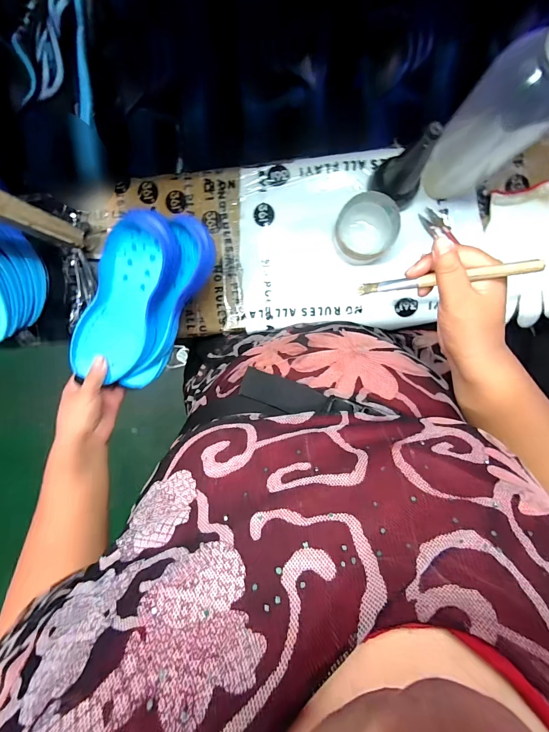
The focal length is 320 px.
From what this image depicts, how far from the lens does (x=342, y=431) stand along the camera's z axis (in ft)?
0.79

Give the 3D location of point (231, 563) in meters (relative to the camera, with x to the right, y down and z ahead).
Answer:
(-0.022, 0.102, 0.166)

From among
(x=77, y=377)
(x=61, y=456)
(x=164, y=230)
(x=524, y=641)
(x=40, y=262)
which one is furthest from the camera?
(x=40, y=262)

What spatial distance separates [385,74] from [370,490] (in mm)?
577

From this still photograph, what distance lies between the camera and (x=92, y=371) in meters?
0.43

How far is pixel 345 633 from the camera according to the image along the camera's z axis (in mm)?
146

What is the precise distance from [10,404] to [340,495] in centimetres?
191.3

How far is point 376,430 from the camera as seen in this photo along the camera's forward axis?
24.4cm

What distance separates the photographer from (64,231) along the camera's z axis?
1.370ft

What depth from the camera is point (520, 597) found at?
161 millimetres

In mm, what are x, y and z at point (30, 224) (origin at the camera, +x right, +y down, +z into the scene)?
(-284, -165, 373)

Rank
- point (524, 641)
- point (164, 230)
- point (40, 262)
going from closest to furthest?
point (524, 641) → point (164, 230) → point (40, 262)

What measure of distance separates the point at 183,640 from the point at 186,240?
37.7cm

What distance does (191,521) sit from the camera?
194mm

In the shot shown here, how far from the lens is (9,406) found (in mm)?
1564

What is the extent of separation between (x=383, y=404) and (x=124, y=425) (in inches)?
47.18

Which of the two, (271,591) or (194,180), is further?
(194,180)

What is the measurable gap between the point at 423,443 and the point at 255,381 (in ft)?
0.58

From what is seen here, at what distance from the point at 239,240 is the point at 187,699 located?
1.600 feet

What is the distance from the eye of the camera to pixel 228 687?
0.447 feet

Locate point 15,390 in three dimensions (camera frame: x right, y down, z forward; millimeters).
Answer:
(-1267, 118, 1566)

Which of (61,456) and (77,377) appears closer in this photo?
(61,456)
